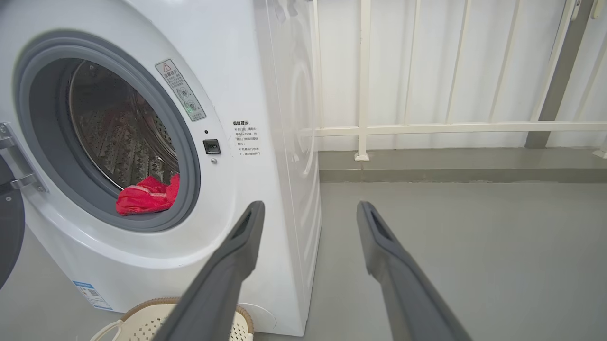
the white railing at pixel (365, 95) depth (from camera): 100.8 centimeters
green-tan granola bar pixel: Not in view
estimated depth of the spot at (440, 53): 93.2 centimeters
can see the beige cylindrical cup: NO
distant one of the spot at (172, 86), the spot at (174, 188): The spot at (174, 188)
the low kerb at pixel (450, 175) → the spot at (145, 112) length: 117.4 centimeters
